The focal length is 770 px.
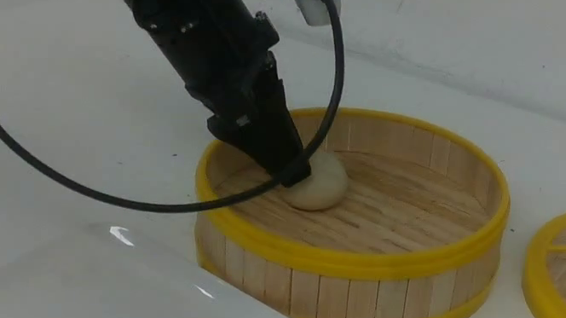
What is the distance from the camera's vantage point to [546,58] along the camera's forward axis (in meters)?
0.81

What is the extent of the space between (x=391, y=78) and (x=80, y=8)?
0.43m

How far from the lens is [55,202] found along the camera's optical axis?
623 mm

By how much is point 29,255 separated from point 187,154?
0.640 ft

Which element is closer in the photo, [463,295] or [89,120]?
[463,295]

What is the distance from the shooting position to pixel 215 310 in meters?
0.49

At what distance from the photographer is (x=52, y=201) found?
0.62m

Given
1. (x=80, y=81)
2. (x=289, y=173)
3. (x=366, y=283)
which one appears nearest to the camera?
(x=366, y=283)

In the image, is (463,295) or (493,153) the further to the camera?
(493,153)

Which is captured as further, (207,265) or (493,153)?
(493,153)

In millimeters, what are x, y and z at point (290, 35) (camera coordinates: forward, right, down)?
(1008, 10, -157)

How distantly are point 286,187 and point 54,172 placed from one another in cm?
19.0

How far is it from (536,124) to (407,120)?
22.8 cm

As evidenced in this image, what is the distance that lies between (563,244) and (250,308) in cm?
23.9

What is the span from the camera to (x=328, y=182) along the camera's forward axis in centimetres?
55.9

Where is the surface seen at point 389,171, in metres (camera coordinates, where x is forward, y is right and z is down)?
(0.624, 0.087, 0.010)

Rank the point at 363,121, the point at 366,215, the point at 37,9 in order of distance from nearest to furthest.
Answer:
the point at 366,215 → the point at 363,121 → the point at 37,9

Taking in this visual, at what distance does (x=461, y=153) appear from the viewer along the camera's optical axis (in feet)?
1.97

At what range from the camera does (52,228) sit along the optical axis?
1.928 feet

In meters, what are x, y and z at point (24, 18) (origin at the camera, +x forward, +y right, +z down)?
(1.012, -0.317, -0.171)

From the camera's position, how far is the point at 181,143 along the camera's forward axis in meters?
0.72

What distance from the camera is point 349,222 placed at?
55.6 cm

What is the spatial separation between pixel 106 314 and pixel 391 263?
0.18 meters
